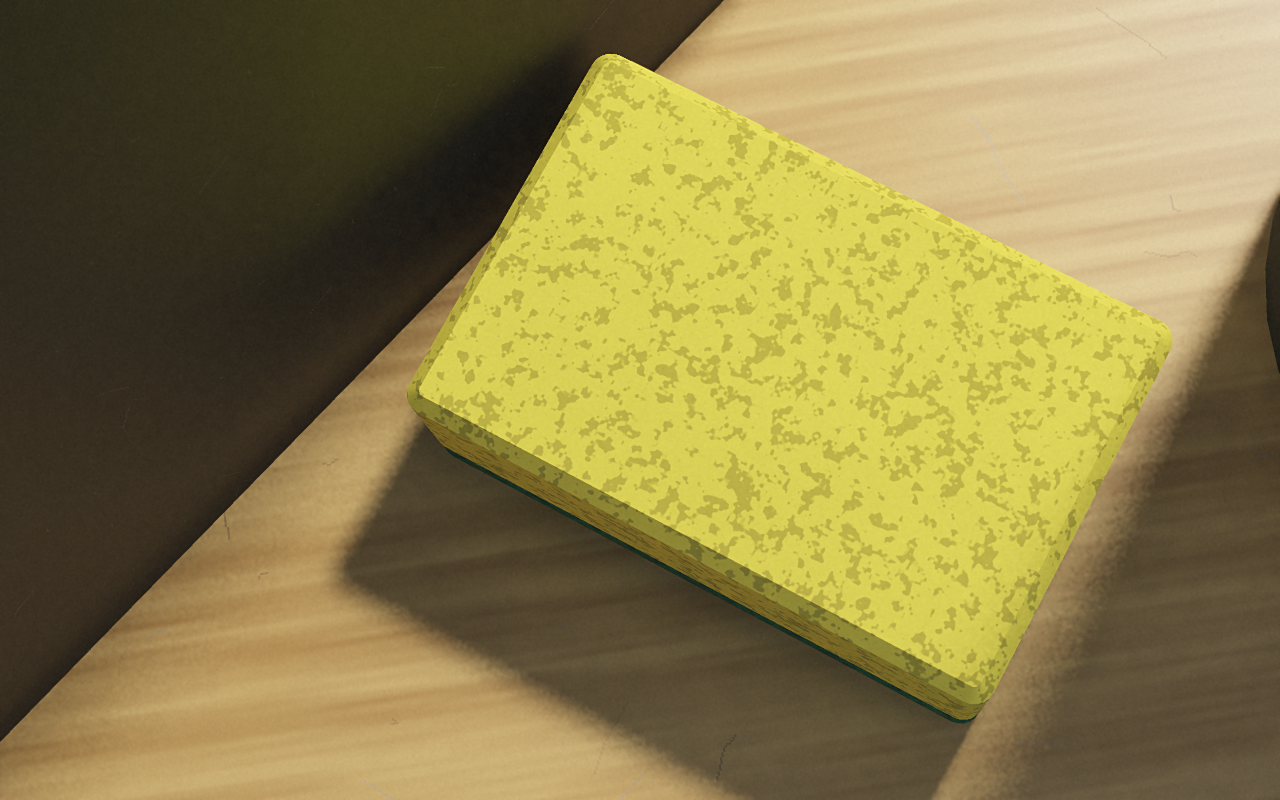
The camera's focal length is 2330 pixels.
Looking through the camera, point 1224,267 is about 13.5 in away.
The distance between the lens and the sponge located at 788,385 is 12.1 in.
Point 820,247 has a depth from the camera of 12.3 in.
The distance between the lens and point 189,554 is 13.6 in.
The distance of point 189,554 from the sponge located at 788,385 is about 3.8 in.
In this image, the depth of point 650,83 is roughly 12.6 in.
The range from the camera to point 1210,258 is 13.5 in.
